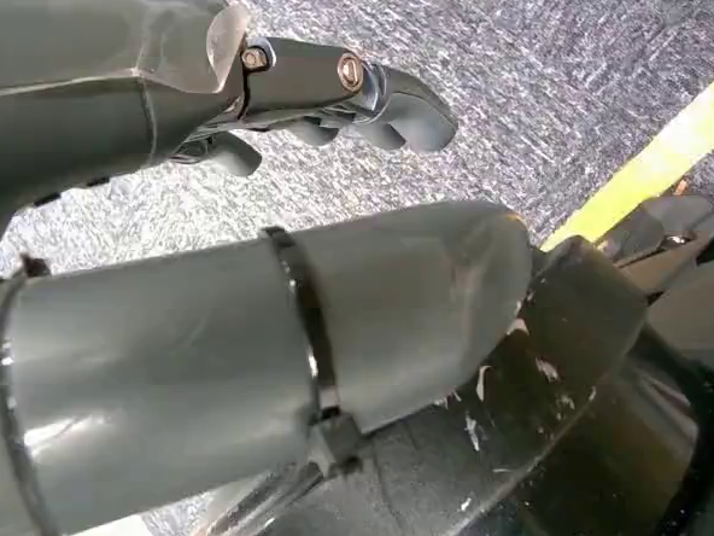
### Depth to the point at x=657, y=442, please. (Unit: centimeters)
7.7 cm

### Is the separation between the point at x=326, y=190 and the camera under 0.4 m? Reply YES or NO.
NO

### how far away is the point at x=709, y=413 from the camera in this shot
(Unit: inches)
3.4 in

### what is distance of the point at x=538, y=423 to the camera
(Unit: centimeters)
6.9 cm

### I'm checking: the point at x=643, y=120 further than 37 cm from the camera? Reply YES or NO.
YES

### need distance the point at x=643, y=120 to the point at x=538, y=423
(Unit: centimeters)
53.3 cm

